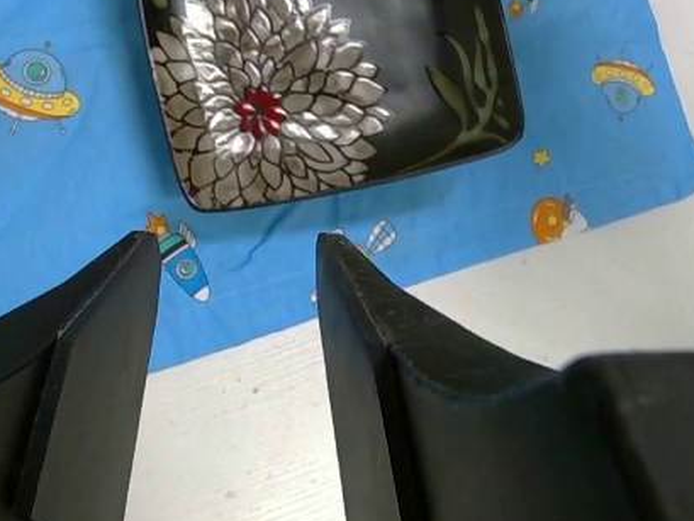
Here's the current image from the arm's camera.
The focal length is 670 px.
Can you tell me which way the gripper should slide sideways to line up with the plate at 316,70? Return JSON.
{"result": "right"}
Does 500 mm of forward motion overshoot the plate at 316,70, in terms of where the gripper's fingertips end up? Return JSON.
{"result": true}
